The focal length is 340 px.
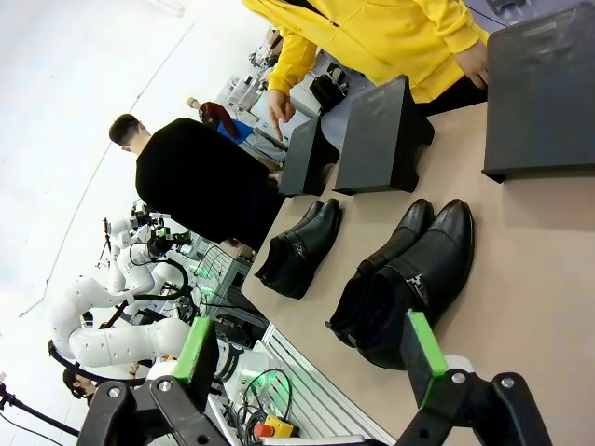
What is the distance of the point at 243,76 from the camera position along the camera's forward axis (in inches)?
194.53

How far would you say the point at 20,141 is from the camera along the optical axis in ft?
11.408

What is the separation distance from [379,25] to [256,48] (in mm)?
4930

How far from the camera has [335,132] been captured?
398.0cm

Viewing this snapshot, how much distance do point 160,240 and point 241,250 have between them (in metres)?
0.979

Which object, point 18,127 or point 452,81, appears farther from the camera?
point 18,127

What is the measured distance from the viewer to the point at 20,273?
3756 mm

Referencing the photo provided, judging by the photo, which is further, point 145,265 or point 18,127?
point 18,127

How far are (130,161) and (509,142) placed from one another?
4928 millimetres

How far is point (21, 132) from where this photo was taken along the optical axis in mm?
3454

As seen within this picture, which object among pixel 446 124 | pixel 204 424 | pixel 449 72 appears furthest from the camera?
pixel 449 72

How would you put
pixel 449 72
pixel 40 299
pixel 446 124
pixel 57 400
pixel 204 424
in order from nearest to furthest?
pixel 204 424 → pixel 446 124 → pixel 449 72 → pixel 57 400 → pixel 40 299

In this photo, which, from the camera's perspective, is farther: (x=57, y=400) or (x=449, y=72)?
(x=57, y=400)

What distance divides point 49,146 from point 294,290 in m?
4.712

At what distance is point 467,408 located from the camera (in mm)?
88

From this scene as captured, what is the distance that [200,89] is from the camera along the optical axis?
4.695 meters

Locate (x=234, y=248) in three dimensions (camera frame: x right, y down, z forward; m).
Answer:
(-0.409, 0.166, 2.163)

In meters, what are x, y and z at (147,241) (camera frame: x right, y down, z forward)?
(-0.538, 0.064, 1.132)

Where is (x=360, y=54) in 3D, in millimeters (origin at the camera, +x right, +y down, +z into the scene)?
(164, -440, 797)

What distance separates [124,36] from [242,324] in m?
4.300

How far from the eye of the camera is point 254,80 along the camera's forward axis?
4448mm

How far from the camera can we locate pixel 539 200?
37.4 centimetres

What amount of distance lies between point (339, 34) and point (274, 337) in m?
0.967
